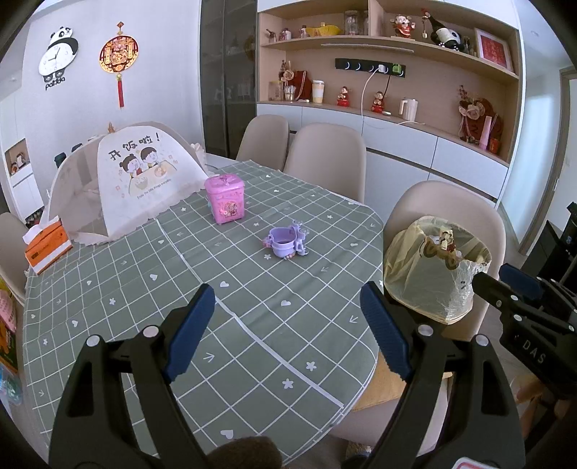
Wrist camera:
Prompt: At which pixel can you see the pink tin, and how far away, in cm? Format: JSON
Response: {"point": [225, 198], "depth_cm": 46}

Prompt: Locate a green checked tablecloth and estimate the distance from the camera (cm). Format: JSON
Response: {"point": [224, 310], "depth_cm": 31}

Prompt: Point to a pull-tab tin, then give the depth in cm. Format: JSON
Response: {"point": null, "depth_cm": null}

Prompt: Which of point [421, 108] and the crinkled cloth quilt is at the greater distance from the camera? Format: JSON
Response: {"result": null}

